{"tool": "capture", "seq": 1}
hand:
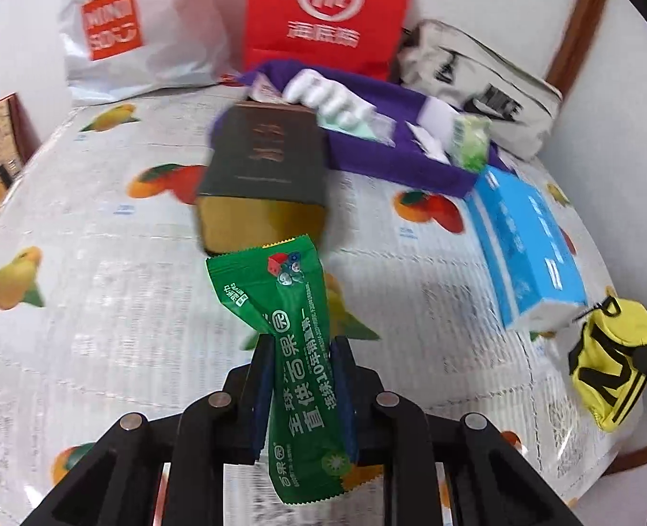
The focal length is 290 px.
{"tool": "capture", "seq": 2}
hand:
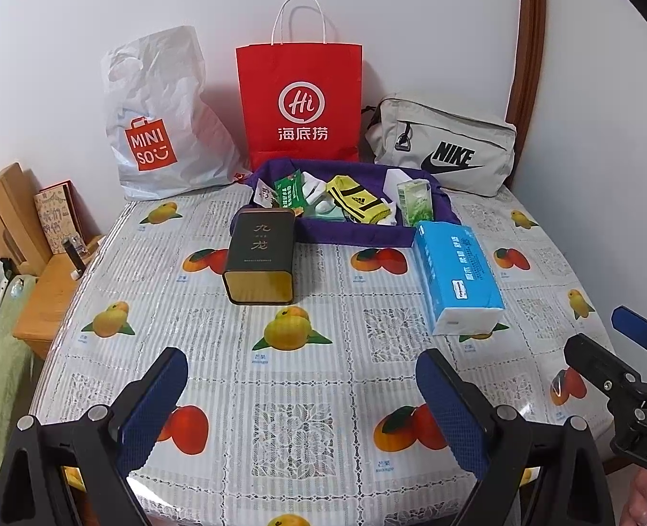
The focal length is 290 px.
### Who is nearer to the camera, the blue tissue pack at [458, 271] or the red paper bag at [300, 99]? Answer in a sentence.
The blue tissue pack is the nearer one.

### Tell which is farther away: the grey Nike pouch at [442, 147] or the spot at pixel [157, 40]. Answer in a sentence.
I think the grey Nike pouch at [442, 147].

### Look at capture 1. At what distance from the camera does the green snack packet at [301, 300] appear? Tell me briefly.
Estimated at 125 mm.

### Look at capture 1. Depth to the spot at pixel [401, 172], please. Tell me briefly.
About 280 mm.

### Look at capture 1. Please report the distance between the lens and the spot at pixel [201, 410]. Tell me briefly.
70 mm, roughly.

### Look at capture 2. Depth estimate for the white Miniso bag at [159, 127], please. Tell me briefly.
397 mm from the camera.

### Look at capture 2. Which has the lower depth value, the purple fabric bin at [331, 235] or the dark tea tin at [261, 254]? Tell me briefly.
Looks like the dark tea tin.

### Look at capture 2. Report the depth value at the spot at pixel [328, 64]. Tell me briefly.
Depth: 441 mm.

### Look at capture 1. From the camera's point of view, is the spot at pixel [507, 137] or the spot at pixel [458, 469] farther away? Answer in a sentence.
My answer is the spot at pixel [507, 137].

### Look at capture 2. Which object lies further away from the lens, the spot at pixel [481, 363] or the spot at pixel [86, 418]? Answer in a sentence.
It would be the spot at pixel [481, 363].

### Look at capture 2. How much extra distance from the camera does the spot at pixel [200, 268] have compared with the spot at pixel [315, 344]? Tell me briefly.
Just about 74 mm.

